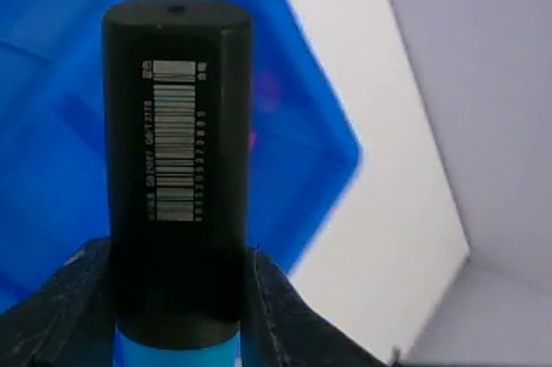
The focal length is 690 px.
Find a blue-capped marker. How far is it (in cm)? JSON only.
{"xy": [176, 53], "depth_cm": 11.0}
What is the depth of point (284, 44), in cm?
31.7
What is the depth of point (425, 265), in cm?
73.0
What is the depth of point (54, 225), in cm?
35.5
